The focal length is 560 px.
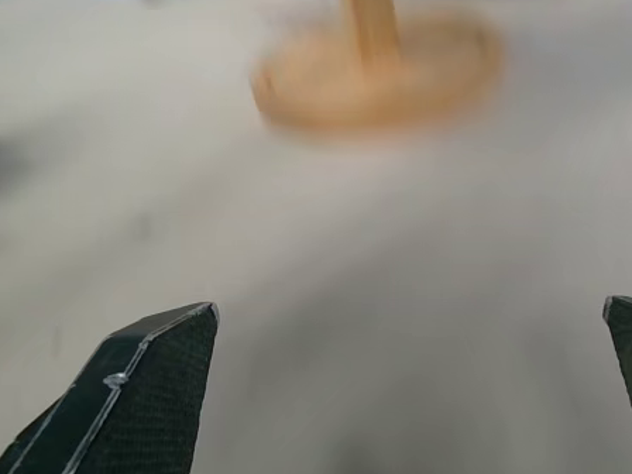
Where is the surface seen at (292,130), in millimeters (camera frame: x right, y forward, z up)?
(-10, 249, 47)

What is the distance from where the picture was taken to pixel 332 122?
24.2cm

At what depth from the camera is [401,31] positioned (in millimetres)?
272

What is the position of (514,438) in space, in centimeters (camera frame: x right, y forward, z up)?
(4.1, 11.0, -4.1)

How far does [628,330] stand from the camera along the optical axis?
0.09 meters

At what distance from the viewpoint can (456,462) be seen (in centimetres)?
11.1

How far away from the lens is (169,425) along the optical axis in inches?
3.08

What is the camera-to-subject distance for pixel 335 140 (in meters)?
0.23

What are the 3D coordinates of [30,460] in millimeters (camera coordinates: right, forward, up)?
(-30, 60, -24)

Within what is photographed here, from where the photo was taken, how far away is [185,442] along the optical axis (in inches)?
3.31

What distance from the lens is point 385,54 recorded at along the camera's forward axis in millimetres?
258

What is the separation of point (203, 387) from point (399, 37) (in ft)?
0.72

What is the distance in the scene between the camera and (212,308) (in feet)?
0.33
